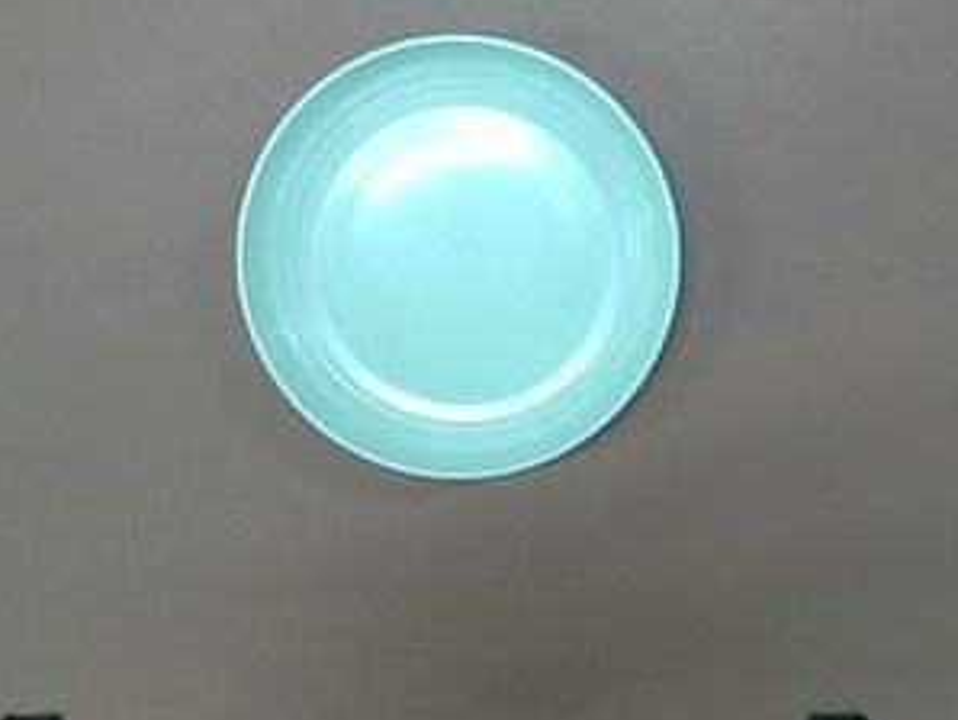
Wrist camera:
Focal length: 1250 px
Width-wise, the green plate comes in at 0.198 m.
